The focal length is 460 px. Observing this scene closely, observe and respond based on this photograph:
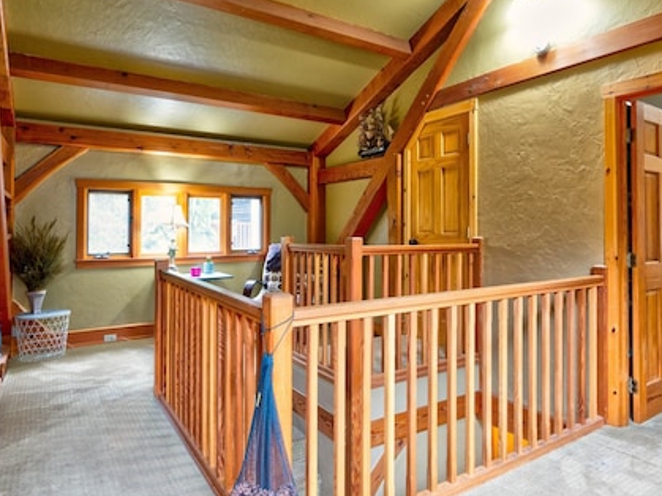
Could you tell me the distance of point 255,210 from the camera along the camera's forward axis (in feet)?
21.1

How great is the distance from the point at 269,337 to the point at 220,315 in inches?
24.1

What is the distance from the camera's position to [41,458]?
2.54 m

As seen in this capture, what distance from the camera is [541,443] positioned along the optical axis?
2.49m

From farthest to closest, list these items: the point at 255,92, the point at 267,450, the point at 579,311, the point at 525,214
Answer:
the point at 255,92, the point at 525,214, the point at 579,311, the point at 267,450

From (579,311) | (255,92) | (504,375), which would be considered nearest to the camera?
(504,375)

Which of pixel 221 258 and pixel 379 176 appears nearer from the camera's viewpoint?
pixel 379 176

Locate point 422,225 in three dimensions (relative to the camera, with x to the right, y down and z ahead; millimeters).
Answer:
(905, -234, 4412)

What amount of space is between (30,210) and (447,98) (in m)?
4.48

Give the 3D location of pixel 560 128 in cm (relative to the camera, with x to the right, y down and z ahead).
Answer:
(162, -84, 308)

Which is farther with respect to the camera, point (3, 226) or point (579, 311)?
point (3, 226)

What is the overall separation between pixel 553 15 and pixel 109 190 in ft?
16.0

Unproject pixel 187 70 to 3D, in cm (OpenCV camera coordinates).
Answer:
(-142, -179, 454)

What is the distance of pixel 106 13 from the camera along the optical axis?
370cm

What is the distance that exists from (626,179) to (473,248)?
48.5 inches

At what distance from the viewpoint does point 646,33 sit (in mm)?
2540

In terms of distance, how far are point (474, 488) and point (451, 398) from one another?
1.42 ft

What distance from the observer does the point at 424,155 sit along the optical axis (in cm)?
434

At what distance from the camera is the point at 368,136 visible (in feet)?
16.8

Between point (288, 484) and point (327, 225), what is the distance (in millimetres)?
4907

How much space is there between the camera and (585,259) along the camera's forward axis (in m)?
2.98

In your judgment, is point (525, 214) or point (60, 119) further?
point (60, 119)

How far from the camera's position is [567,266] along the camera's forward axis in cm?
308
